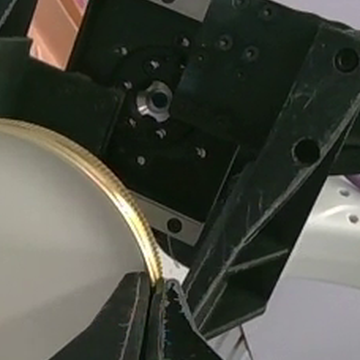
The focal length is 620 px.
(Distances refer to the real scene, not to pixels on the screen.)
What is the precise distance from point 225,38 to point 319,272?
18.0 cm

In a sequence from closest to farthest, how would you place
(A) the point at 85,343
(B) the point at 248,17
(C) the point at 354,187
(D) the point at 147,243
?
(A) the point at 85,343 → (D) the point at 147,243 → (B) the point at 248,17 → (C) the point at 354,187

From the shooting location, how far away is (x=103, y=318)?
0.11 m

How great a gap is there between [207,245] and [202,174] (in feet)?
0.23

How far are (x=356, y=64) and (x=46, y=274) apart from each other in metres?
0.12

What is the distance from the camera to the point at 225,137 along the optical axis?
0.720 ft

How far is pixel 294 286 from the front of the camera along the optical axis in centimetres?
83.5

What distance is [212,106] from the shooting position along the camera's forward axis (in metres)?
0.22

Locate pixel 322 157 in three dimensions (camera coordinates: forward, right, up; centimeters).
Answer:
(19.1, 4.4, 0.7)

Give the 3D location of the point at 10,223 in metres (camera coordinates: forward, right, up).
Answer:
(0.153, -0.042, -0.011)

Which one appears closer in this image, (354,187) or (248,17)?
(248,17)

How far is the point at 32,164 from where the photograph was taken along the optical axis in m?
0.15

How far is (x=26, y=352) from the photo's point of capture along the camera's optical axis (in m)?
0.16

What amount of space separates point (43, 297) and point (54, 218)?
0.02 m

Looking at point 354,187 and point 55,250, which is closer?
point 55,250

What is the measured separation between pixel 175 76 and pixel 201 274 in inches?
3.73

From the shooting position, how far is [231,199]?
18.1cm

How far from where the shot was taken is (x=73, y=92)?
8.99 inches

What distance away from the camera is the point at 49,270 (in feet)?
0.51

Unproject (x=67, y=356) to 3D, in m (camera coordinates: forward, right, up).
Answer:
(0.093, -0.017, -0.027)

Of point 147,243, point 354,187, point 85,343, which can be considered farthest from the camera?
point 354,187
